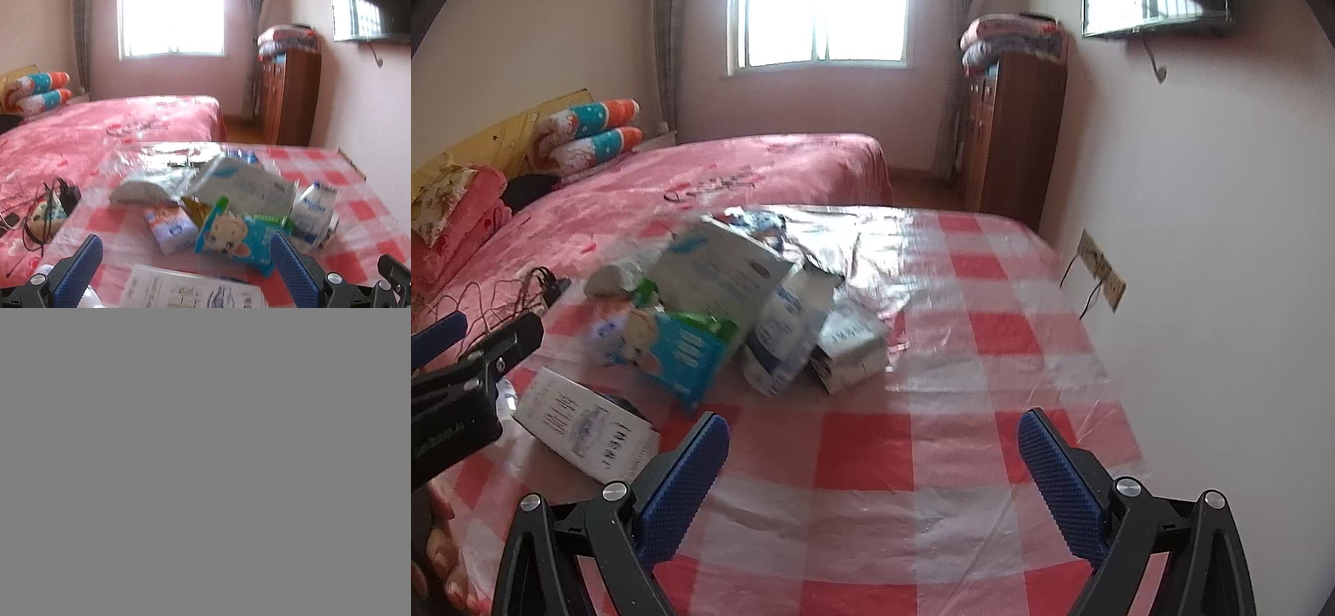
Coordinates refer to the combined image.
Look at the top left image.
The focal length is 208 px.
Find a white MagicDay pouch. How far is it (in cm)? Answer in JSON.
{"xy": [312, 218], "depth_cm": 22.1}
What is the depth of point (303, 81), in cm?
128.2
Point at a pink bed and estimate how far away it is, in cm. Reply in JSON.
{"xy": [59, 145], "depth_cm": 86.3}
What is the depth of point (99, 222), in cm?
29.7
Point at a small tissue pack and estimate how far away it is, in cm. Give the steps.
Location: (170, 230)
Endpoints: (153, 236), (189, 217)
Span in the image = √((189 − 153)² + (236 − 217)²) = 41 px
True span ≈ 5.2 cm
Distance from the camera = focal length × true span / span in the image = 208 × 5.2 / 41 = 26.4 cm
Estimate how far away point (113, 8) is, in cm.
200.7
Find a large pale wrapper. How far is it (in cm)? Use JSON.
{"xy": [243, 185], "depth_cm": 27.3}
